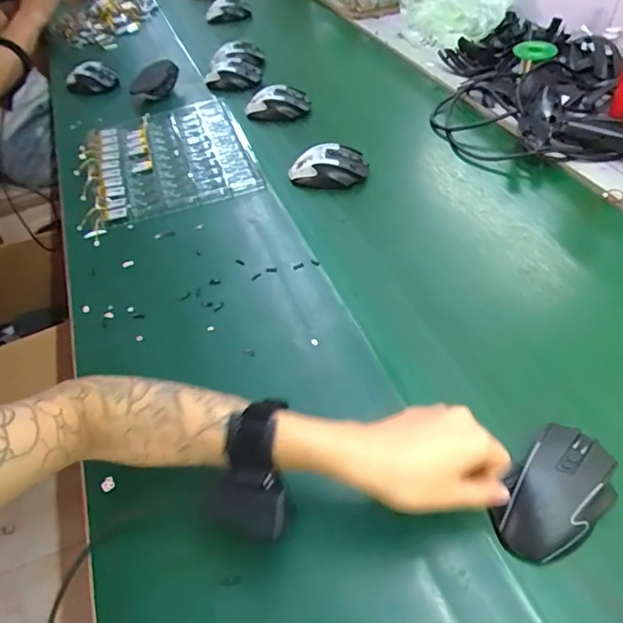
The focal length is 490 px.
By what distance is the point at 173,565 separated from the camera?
0.389 metres

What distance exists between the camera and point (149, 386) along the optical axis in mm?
382

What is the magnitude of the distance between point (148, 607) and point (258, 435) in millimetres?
159

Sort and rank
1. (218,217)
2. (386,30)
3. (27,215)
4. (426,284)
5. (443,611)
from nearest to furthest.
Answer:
(443,611), (426,284), (218,217), (386,30), (27,215)

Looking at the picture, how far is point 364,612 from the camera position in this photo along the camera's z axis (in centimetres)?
35.8

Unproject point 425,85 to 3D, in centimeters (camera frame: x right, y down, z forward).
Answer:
(23.4, -46.6, 101.7)

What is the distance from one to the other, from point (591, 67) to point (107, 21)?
1096 mm

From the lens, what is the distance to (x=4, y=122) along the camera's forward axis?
1166 mm

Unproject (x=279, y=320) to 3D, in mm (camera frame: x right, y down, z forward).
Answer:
(-36, 11, 555)

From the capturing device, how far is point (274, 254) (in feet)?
2.059

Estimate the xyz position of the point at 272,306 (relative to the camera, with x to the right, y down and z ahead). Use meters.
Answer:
(-0.045, -0.006, 0.572)

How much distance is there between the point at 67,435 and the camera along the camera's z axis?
0.355 m

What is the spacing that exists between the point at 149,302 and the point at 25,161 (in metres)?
0.861

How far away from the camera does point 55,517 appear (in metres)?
1.188

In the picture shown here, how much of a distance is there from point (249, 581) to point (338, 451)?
134 millimetres

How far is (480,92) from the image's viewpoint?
854mm

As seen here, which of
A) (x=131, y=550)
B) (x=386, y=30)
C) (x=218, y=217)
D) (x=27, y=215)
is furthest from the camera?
(x=27, y=215)

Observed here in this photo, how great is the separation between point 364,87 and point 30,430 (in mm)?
1059

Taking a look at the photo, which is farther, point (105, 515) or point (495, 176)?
point (495, 176)

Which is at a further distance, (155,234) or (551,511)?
(155,234)

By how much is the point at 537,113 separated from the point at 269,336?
53.3 centimetres

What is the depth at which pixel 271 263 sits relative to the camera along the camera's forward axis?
616mm
